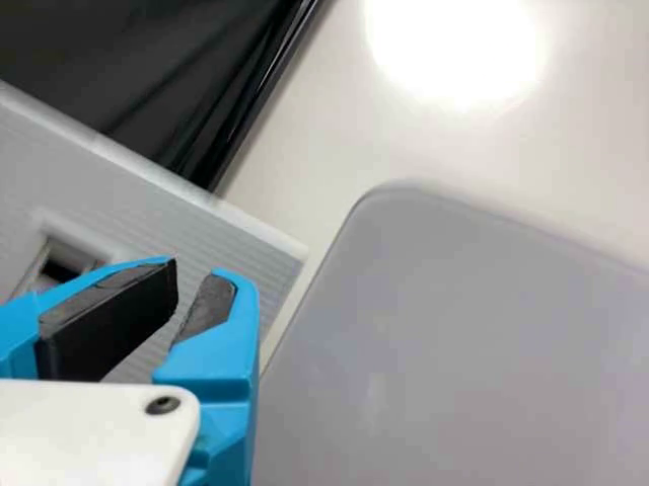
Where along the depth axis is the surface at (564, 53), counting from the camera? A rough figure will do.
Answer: Approx. 73 centimetres.
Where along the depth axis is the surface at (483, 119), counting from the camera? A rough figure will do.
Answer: Approx. 72 centimetres.
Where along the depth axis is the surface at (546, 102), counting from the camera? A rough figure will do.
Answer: Approx. 71 centimetres.
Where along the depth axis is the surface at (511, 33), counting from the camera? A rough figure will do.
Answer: Approx. 75 centimetres.
